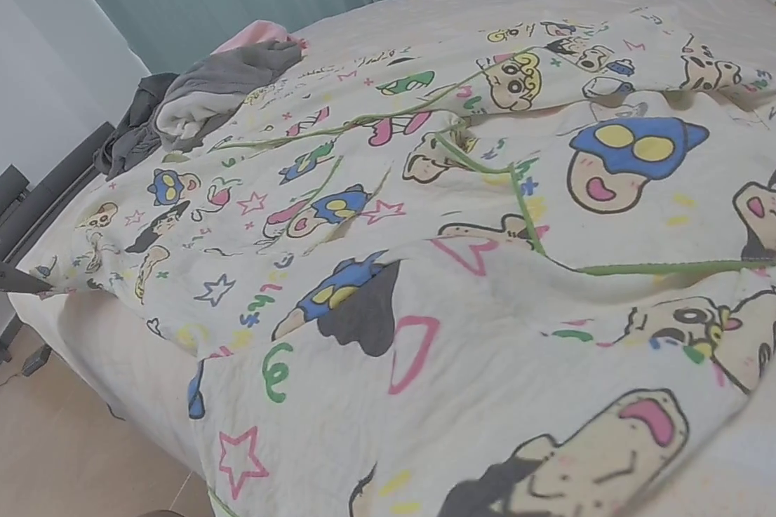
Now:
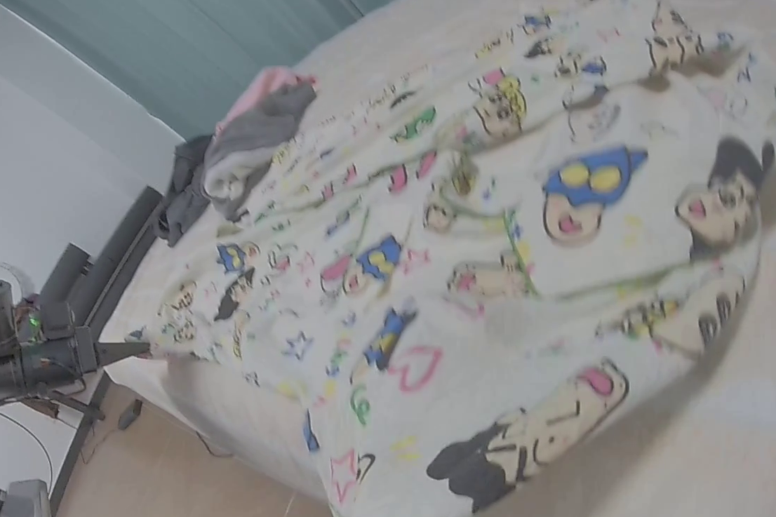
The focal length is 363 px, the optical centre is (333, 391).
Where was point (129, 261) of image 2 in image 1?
[66, 196]
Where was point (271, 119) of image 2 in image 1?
[249, 68]
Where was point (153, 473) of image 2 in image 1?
[50, 428]
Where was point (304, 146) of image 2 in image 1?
[281, 91]
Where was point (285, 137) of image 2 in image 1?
[260, 85]
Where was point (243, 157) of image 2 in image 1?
[207, 98]
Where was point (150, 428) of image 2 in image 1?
[54, 378]
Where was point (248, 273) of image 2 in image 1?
[180, 207]
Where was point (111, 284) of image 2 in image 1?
[43, 218]
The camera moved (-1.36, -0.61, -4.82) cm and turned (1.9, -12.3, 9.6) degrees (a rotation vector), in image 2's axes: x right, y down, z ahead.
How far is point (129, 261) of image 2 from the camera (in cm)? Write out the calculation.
Match in image 1: (66, 196)
Lens distortion: too large to triangulate
Estimated depth ≈ 216.1 cm
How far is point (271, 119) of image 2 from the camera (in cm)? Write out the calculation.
Match in image 1: (249, 68)
Lens distortion: too large to triangulate
Estimated depth ≈ 56.2 cm
